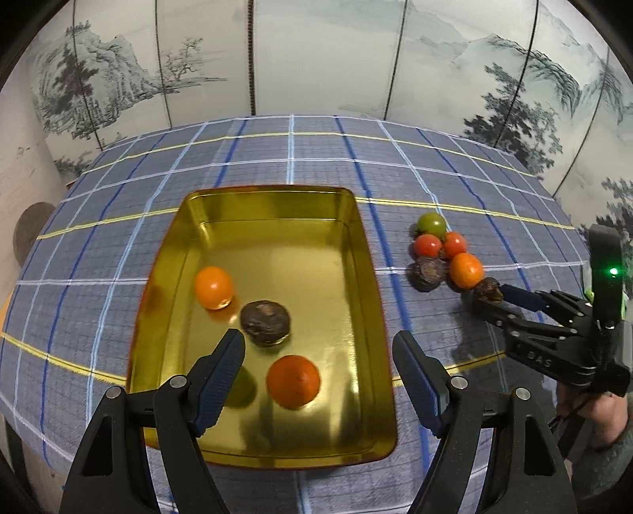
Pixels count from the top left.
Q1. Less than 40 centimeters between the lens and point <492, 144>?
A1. No.

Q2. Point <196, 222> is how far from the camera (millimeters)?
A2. Its depth is about 243 millimeters.

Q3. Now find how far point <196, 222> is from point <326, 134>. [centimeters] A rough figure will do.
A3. Approximately 32 centimeters.

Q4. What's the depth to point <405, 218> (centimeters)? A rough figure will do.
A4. Point <405, 218> sits about 29 centimeters away.

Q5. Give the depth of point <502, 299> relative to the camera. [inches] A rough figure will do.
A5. I'd say 8 inches.

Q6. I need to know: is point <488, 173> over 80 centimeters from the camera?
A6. No.

